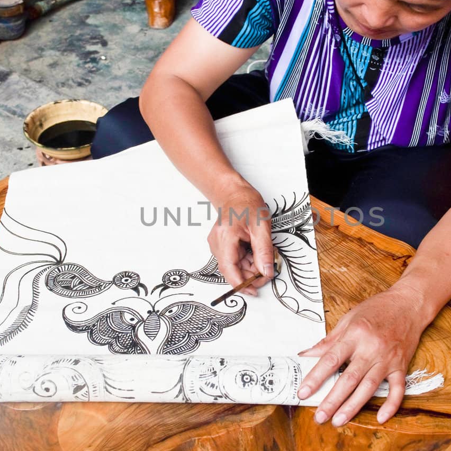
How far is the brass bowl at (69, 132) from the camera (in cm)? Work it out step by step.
Edge pixels: (23, 131), (95, 131)
True size ≈ 21.3 cm
Size in pixels = 95 − 23 = 72 px
Focal length ≈ 750 px
Depth = focal length × true size ÷ size in pixels = 750 × 21.3 ÷ 72 = 221.9 cm
